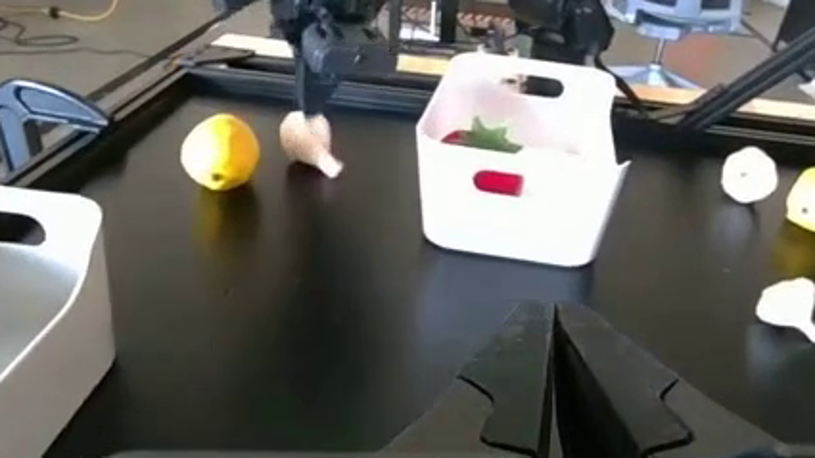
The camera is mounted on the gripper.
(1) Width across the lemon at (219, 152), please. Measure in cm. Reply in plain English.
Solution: The lemon at (219, 152) is roughly 5.3 cm across.
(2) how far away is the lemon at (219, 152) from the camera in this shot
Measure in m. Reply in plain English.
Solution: Along the camera's viewing axis, the lemon at (219, 152) is 0.439 m out.
